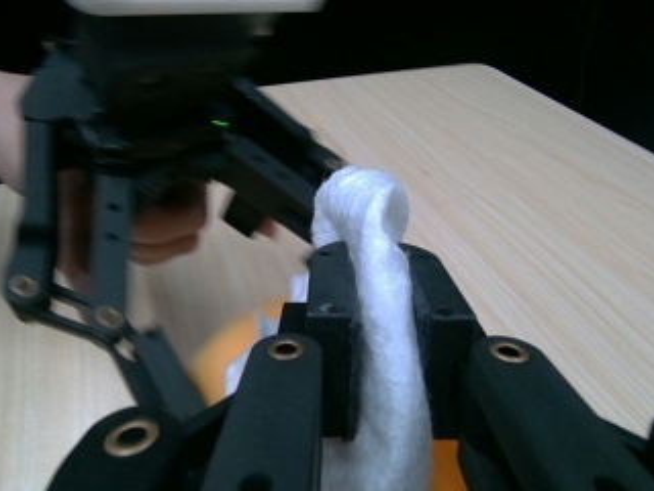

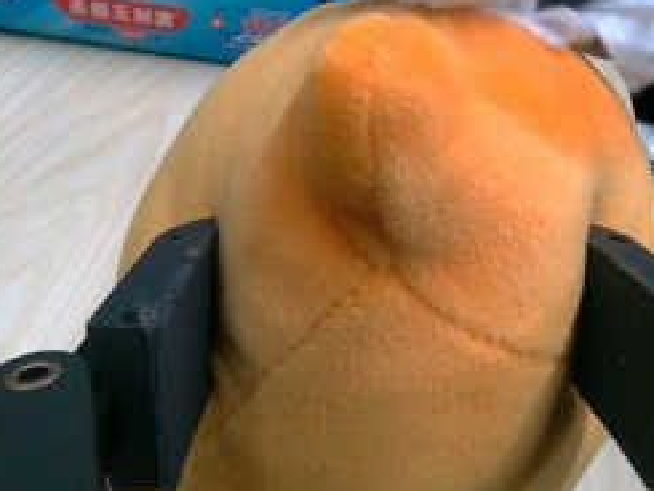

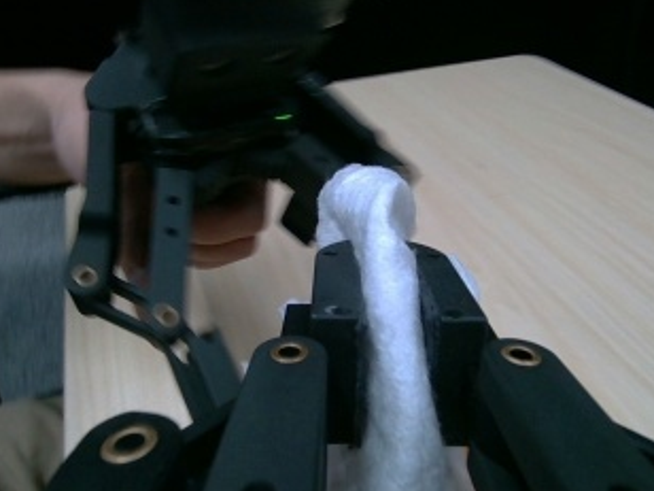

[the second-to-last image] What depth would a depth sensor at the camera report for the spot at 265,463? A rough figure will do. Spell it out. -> eight centimetres
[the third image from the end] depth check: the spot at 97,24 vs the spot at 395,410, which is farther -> the spot at 97,24
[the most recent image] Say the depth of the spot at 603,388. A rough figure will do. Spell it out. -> twenty-four centimetres
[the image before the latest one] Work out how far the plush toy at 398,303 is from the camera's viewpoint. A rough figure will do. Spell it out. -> seven centimetres
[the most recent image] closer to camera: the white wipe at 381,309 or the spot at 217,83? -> the white wipe at 381,309
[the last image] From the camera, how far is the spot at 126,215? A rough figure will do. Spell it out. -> fifteen centimetres
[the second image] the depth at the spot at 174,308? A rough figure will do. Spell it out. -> seven centimetres
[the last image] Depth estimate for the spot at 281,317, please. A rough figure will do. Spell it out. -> twenty-eight centimetres
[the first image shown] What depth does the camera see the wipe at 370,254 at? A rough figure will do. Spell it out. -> nine centimetres
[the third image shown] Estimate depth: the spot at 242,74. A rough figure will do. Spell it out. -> fourteen centimetres
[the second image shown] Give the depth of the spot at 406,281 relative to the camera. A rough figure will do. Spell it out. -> seven centimetres
